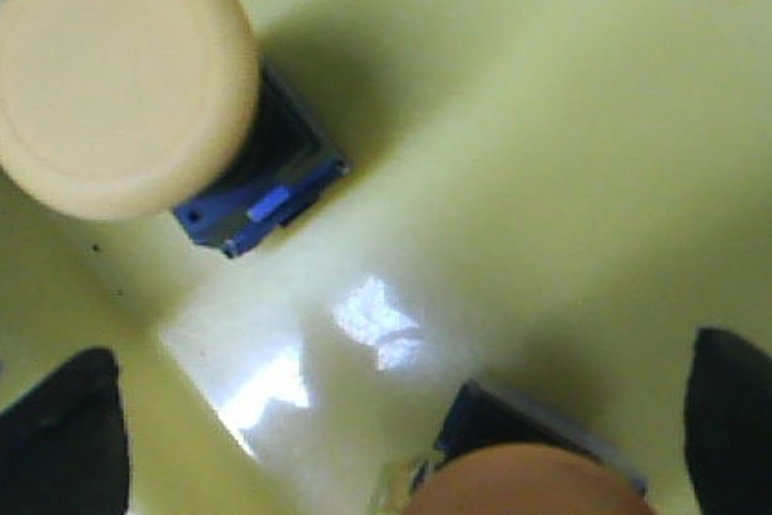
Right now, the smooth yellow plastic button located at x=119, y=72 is 6.0 cm from the gripper tips.
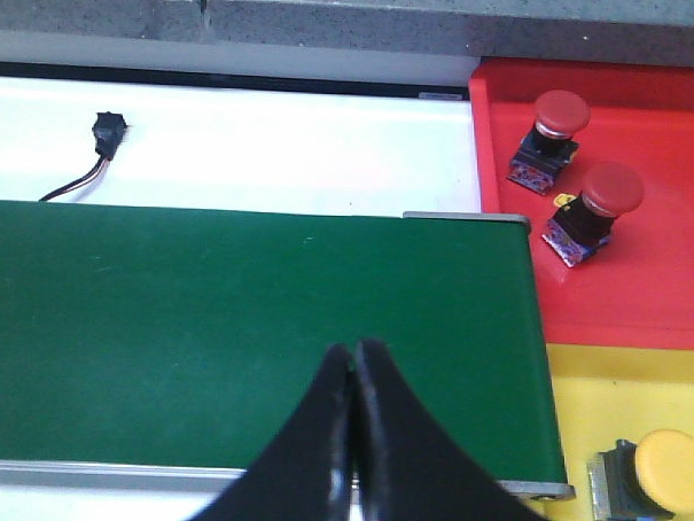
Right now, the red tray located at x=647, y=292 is 34.7 cm from the gripper tips.
